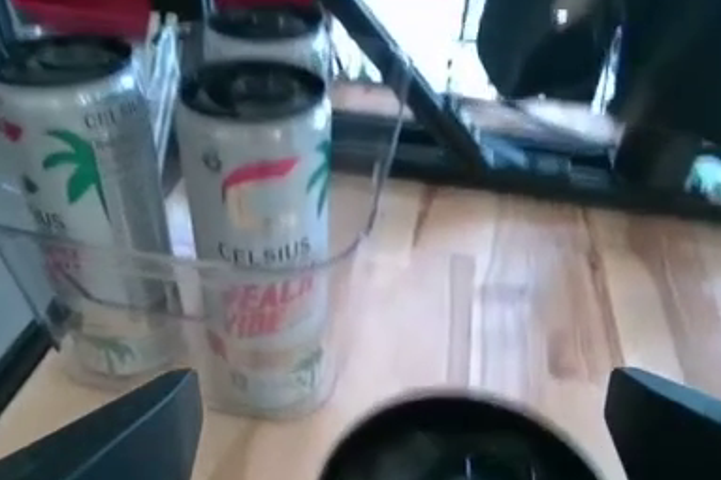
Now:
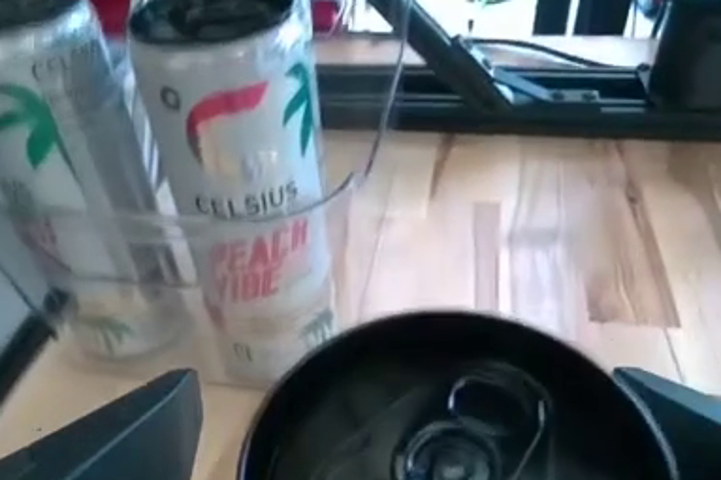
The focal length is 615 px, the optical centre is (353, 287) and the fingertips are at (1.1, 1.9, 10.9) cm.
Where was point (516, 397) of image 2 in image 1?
[514, 469]
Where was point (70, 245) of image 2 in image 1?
[91, 274]
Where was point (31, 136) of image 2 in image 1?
[72, 176]
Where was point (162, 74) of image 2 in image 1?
[207, 141]
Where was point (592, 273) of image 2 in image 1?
[553, 332]
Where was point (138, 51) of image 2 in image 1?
[185, 116]
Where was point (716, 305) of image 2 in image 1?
[660, 370]
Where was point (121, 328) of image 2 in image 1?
[124, 349]
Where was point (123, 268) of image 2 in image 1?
[135, 297]
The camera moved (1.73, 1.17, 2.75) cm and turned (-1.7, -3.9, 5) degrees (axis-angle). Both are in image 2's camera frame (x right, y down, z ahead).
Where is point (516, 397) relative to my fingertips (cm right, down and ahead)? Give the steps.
Match in image 1: (514, 469)
Lens distortion: small
Corrected for the turn = (514, 469) rotated by (1.7, 3.9, -5) degrees = (573, 436)
Parallax in x = 573 - 516 = 57 px
Pixels from centre = 573 - 353 = 220 px
Depth = (focal length * move right - pixels from centre * move ahead) / parallax = (615 * 1.73 - 220 * 2.75) / 57 = (1063.95 - 605) / 57 = 458.95 / 57 = 8.1 cm
Right of the camera = (x - centre x) * depth / focal length = (516 - 353) * 8.1 / 615 = 2.1 cm
Down from the camera = (y - centre y) * depth / focal length = (397 - 287) * 8.1 / 615 = 1.4 cm
From the fingertips = (right, down, depth) - fingertips = (2.1, 1.4, 8.1) - (1.1, 1.9, 10.9) = (1.0, -0.5, -2.8) cm
Would the fingertips close on that exact spot? maybe
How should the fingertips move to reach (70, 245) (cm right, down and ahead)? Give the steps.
Match in image 1: (91, 274)
Lens distortion: small
Corrected for the turn = (91, 274) rotated by (1.7, 3.9, -5) degrees = (138, 277)
Parallax in x = 138 - 70 = 68 px
Pixels from centre = 138 - 353 = -215 px
Depth = (focal length * move right - pixels from centre * move ahead) / parallax = (615 * 1.73 - (-215) * 2.75) / 68 = (1063.95 - (-591.25)) / 68 = 1655.2 / 68 = 24.3 cm
Right of the camera = (x - centre x) * depth / focal length = (70 - 353) * 24.3 / 615 = -11.2 cm
Down from the camera = (y - centre y) * depth / focal length = (245 - 287) * 24.3 / 615 = -1.7 cm
From the fingertips = (right, down, depth) - fingertips = (-11.2, -1.7, 24.3) - (1.1, 1.9, 10.9) = (-12.3, -3.6, 13.4) cm
Would the fingertips close on that exact spot? no
